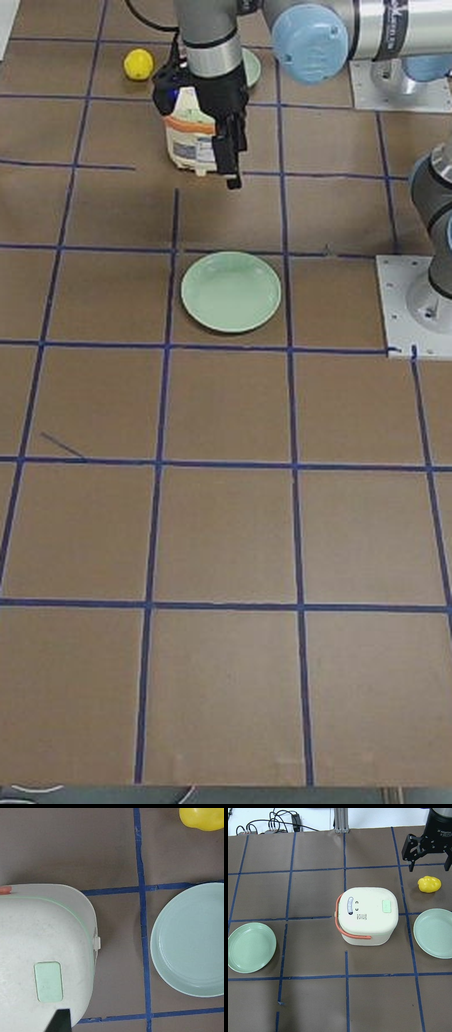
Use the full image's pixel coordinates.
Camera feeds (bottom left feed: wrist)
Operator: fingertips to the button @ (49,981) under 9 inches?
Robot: yep
